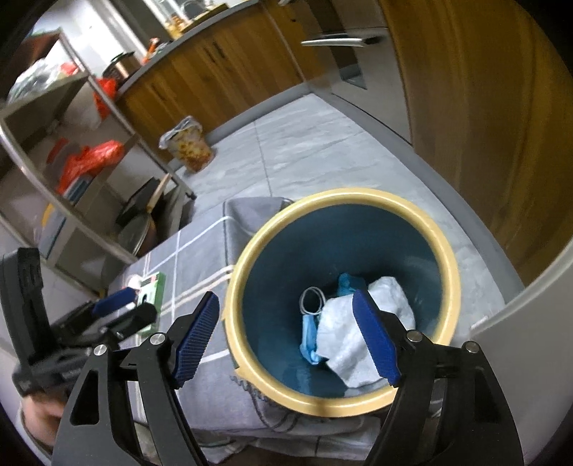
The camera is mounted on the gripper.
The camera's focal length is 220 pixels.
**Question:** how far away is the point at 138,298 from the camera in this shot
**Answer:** 37.4 cm.

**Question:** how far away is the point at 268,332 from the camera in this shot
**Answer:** 27.9 cm.

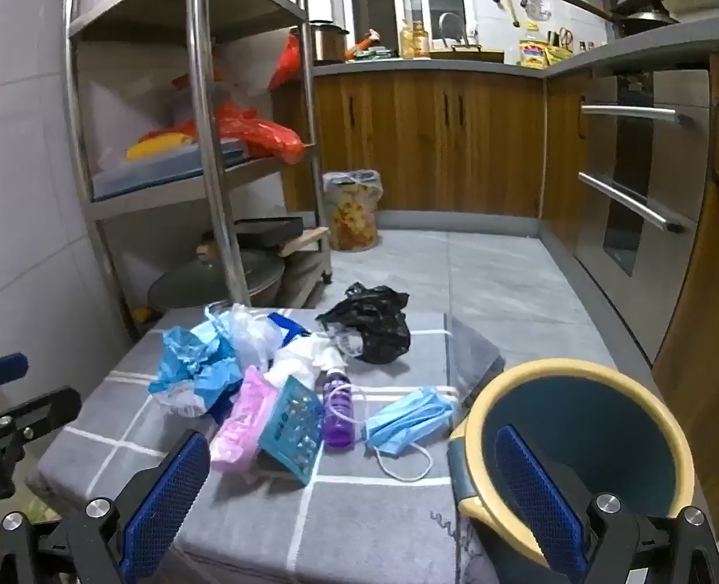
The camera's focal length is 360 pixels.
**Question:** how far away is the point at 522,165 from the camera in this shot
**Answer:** 137.8 cm.

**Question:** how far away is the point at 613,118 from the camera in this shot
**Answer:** 67.4 cm.

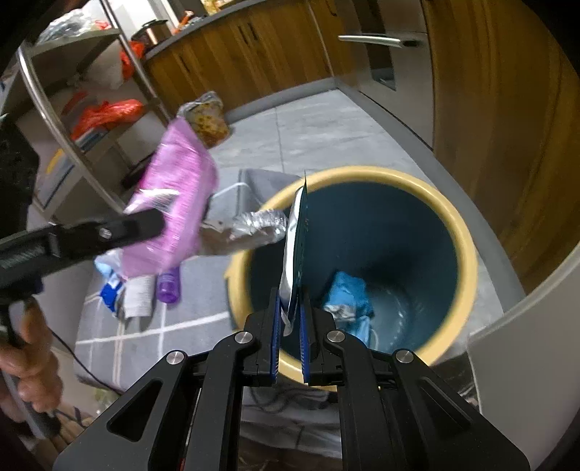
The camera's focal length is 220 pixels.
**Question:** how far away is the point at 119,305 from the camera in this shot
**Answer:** 27.4 cm.

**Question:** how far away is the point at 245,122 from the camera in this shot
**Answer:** 128.7 cm.

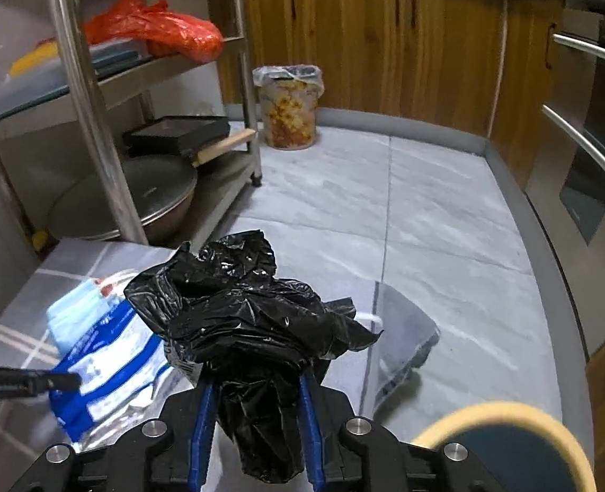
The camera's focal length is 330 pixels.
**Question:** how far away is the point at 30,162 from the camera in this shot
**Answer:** 53.6 cm.

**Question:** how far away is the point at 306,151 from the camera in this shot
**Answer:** 118.9 cm.

